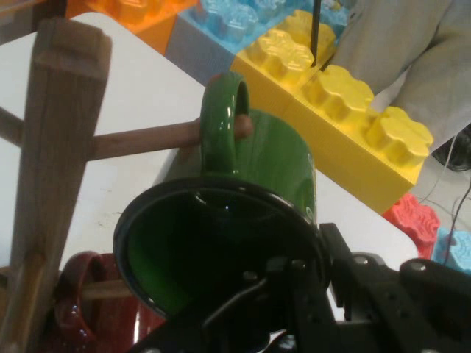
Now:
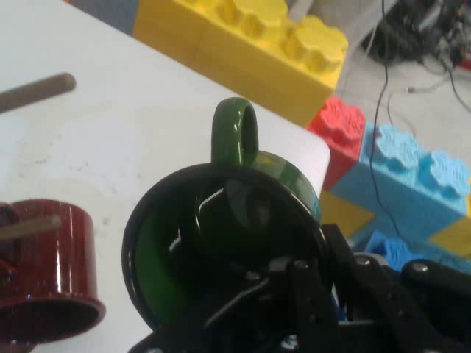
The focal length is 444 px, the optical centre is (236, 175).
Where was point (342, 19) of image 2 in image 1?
[427, 116]
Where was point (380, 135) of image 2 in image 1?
[454, 243]
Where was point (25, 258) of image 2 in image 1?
[105, 323]
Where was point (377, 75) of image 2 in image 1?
[442, 177]
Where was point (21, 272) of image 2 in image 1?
[99, 340]
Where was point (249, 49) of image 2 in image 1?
[330, 131]
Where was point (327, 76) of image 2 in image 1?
[407, 169]
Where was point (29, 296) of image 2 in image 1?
out of view
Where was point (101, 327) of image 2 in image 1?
out of view
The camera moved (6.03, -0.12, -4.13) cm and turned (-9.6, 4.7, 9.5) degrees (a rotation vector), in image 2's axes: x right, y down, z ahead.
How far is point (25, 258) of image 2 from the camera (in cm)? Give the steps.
Match in image 1: (105, 323)
Lens distortion: small
Corrected for the turn = (105, 323) rotated by (9.6, -4.7, -9.5) degrees = (91, 269)
Shift in x = 91 − 25 = 66 px
Pixels from centre = 91 − 236 = -145 px
Depth = (focal length × move right − pixels from centre × move ahead) / shift = (444 × 6.03 − (-145) × (-4.13)) / 66 = (2677.32 − 598.85) / 66 = 2078.47 / 66 = 31.5 cm
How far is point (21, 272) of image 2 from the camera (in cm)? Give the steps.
Match in image 1: (99, 340)
Lens distortion: small
Corrected for the turn = (99, 340) rotated by (9.6, -4.7, -9.5) degrees = (89, 285)
Shift in x = 89 − 21 = 68 px
Pixels from centre = 89 − 236 = -147 px
Depth = (focal length × move right − pixels from centre × move ahead) / shift = (444 × 6.03 − (-147) × (-4.13)) / 68 = (2677.32 − 607.11) / 68 = 2070.21 / 68 = 30.4 cm
